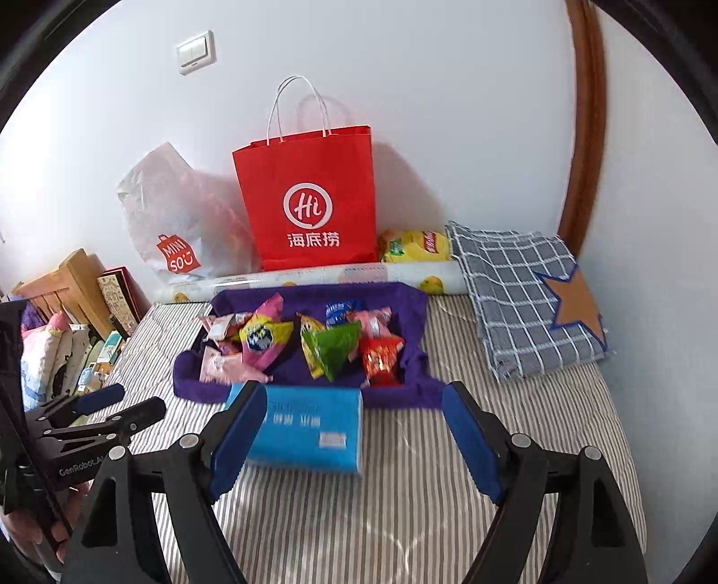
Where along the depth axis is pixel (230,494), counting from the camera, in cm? 24.4cm
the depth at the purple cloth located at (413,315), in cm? 40.7cm
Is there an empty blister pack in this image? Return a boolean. False
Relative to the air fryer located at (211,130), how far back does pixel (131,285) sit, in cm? Not found
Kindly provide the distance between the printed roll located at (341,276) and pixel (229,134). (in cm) 38.3cm
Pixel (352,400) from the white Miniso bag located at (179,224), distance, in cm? 42.2cm
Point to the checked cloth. (525,297)
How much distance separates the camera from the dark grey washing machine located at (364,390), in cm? Not visible
